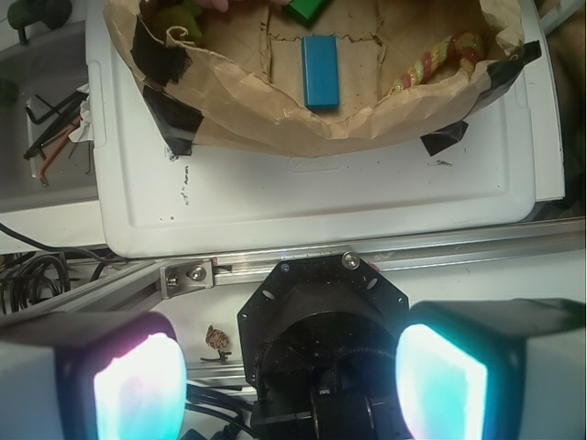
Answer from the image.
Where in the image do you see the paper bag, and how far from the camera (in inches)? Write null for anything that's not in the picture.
(276, 106), 6.0 in

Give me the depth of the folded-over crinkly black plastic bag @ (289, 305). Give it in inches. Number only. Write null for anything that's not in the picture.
null

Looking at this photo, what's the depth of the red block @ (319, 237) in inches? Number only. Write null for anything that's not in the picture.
null

